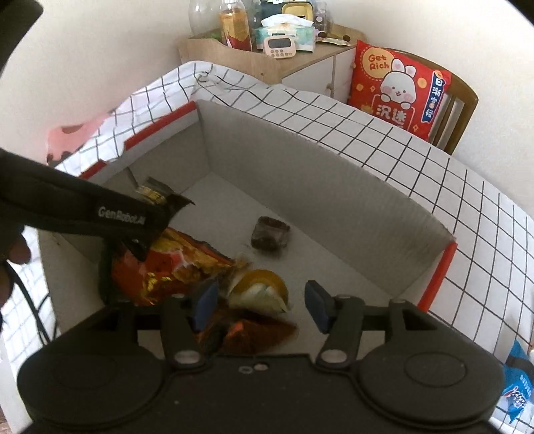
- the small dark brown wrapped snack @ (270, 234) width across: 1.4 in
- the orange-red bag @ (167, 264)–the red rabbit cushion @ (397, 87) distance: 33.2 in
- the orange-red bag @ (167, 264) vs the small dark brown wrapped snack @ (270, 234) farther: the small dark brown wrapped snack
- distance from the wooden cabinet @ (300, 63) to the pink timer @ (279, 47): 2.8 in
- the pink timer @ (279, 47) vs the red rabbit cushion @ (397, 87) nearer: the pink timer
